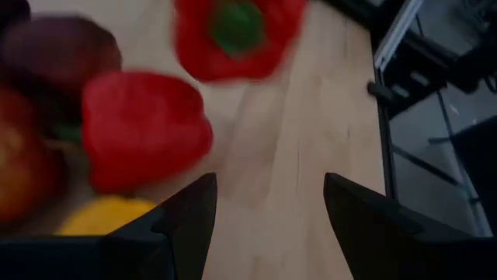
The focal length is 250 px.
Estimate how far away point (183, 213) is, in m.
0.069
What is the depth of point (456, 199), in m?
1.758
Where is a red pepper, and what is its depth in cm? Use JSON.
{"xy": [147, 131], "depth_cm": 14.1}
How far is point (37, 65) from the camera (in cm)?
14.4
